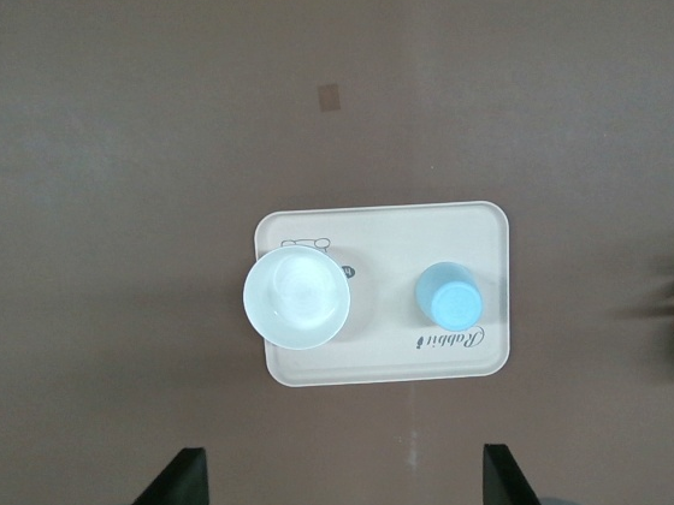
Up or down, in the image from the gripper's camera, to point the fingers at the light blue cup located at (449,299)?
up

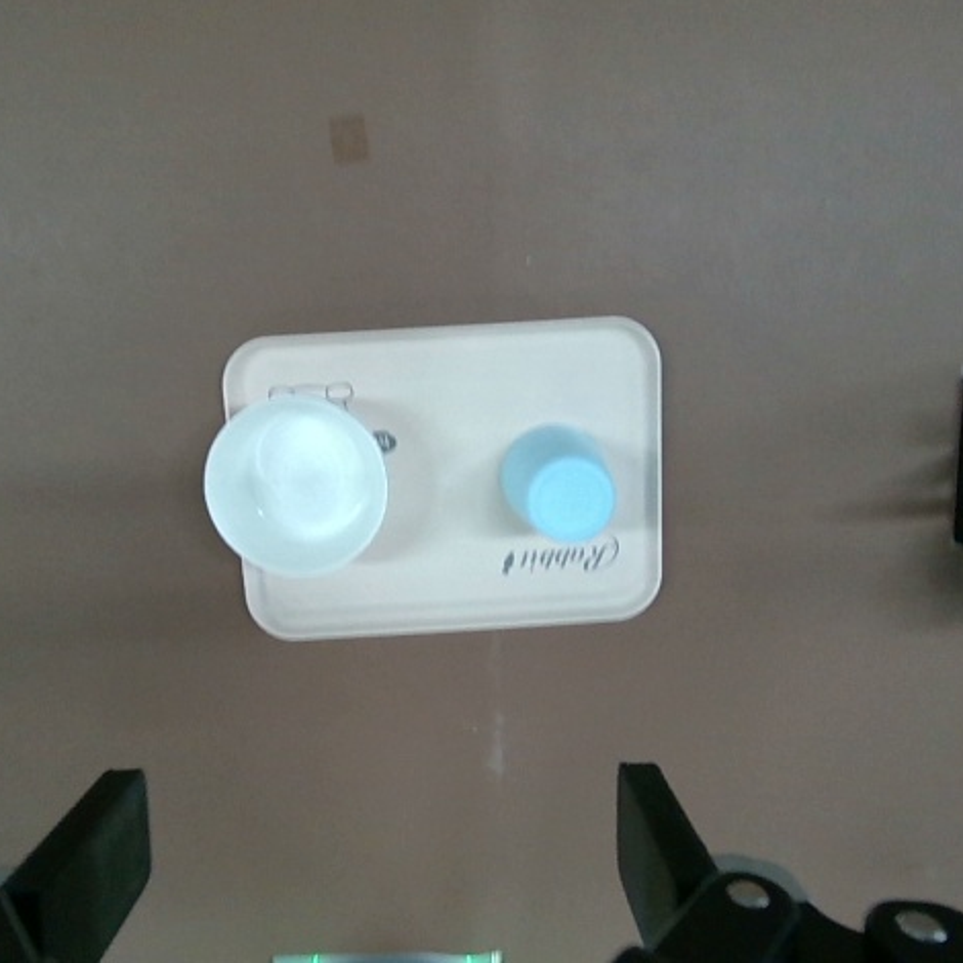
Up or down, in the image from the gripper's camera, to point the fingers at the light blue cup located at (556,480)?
up

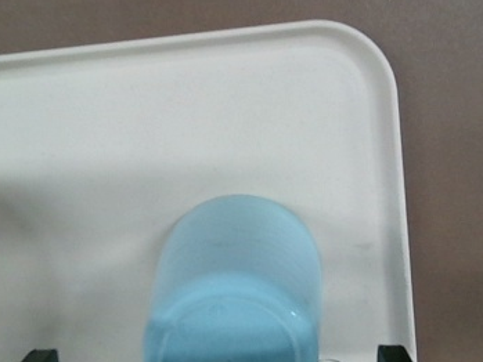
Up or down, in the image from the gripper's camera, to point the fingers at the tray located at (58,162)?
up

